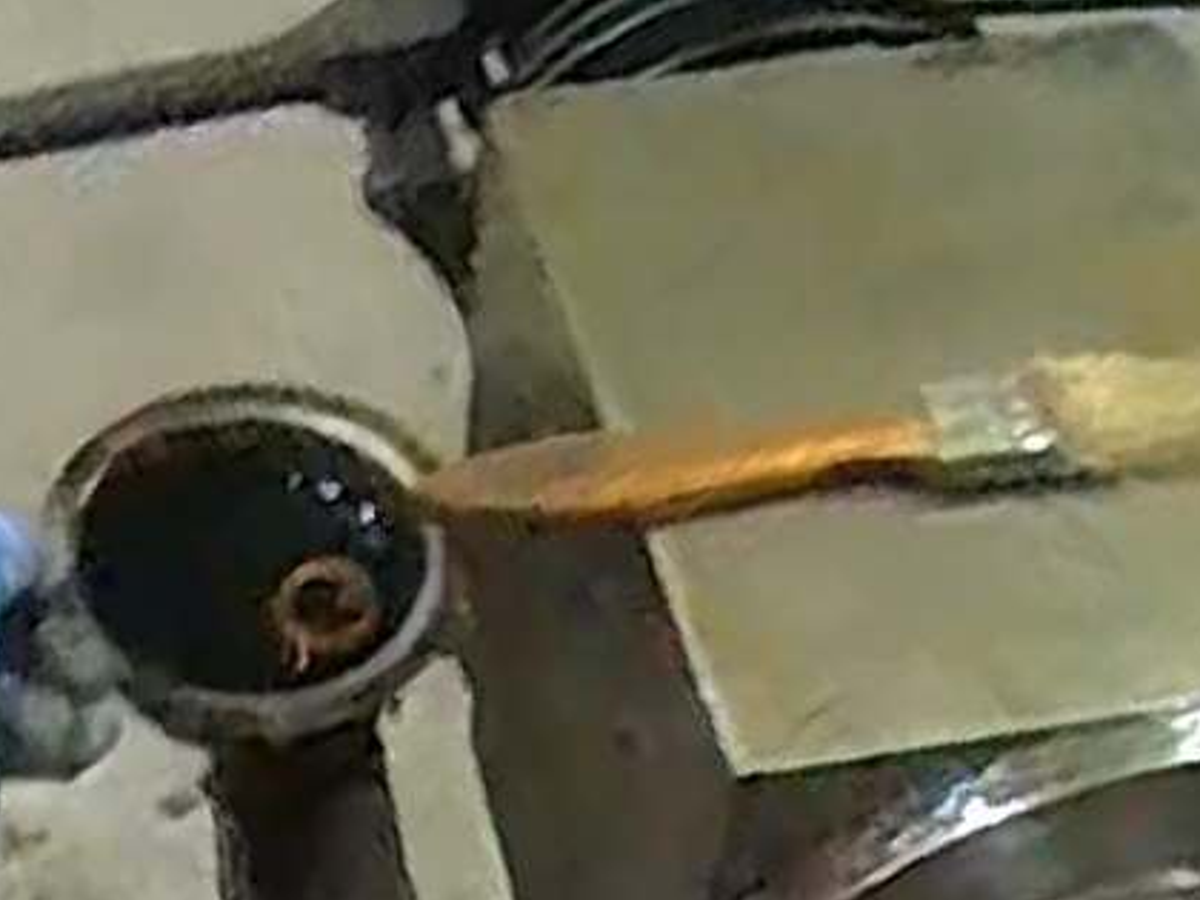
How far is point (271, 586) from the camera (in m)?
0.671
